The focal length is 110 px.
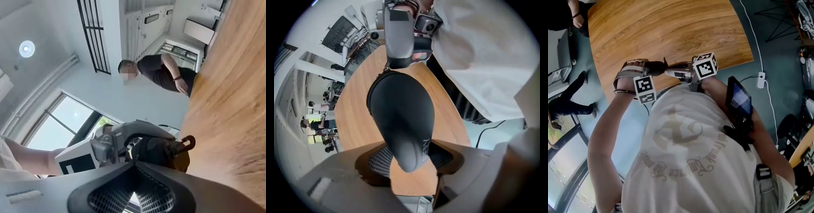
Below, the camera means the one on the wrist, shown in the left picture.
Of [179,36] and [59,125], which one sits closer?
[59,125]

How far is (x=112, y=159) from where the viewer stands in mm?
168

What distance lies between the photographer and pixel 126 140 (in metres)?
0.172

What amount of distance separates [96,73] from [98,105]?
1302 mm

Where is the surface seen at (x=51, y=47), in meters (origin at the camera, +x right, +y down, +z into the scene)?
(-2.662, -1.978, 2.759)

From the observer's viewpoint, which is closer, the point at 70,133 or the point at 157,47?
the point at 70,133

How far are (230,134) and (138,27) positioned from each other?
11.634ft

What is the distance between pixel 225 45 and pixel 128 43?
2883mm

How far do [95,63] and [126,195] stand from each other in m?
3.802

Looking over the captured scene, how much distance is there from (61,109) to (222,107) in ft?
12.867

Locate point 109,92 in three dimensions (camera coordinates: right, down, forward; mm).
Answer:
(-709, -420, 3111)

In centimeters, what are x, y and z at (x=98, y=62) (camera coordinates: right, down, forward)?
(-111.1, -143.5, 323.5)

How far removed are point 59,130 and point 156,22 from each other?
5.134 m

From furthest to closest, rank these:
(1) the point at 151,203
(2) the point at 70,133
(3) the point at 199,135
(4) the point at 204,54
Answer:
(4) the point at 204,54, (2) the point at 70,133, (3) the point at 199,135, (1) the point at 151,203

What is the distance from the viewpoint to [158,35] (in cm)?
451.1

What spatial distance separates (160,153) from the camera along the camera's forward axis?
11.0 cm

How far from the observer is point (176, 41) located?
15.767ft

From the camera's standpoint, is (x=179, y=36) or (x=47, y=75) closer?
(x=47, y=75)

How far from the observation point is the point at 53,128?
9.139ft

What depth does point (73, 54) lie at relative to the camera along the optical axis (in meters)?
3.516

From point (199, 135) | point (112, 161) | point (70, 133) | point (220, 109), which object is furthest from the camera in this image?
point (70, 133)

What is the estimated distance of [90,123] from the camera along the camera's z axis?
9.335 ft

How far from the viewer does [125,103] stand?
292.6 centimetres
